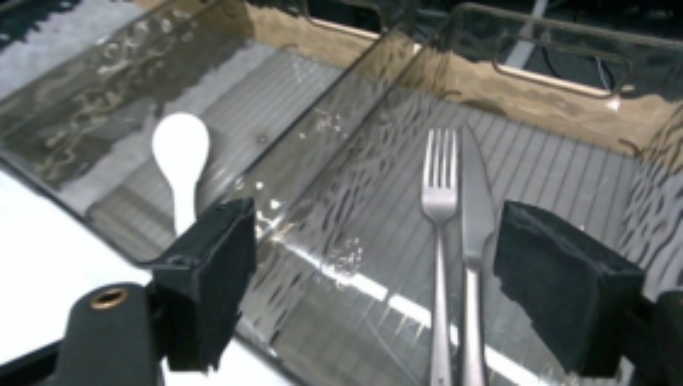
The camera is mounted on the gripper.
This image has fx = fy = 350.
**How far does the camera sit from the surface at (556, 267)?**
It's 0.075 m away.

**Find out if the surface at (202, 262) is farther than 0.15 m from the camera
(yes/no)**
No.

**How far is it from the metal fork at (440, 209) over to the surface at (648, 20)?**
About 1.808 m.

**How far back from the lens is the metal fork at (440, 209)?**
0.235 m or so.

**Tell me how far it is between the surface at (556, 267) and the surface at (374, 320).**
0.139 m or so.

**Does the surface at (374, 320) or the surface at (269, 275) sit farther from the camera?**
Probably the surface at (374, 320).

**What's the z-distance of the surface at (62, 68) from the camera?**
Around 0.248 m.

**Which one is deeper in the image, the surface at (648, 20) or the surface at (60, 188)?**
the surface at (648, 20)

